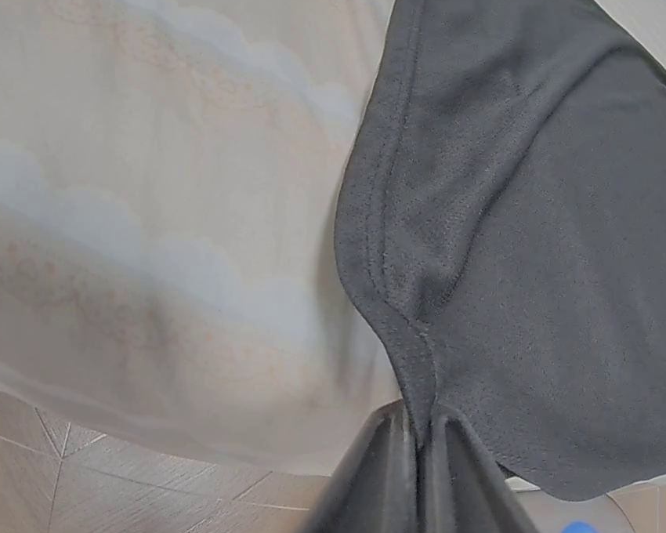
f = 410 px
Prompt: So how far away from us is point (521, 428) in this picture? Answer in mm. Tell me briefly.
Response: I'd estimate 141 millimeters.

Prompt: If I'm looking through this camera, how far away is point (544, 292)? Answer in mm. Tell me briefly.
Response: I'd say 160 millimeters.

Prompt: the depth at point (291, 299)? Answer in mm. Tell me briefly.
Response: The camera is 122 millimeters from point (291, 299).

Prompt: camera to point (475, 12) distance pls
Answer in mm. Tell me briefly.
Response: 192 millimeters or so.

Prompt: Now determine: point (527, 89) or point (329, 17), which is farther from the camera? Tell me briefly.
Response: The farther one is point (527, 89).

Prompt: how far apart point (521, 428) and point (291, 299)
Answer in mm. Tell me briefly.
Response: Best guess: 99 millimeters.

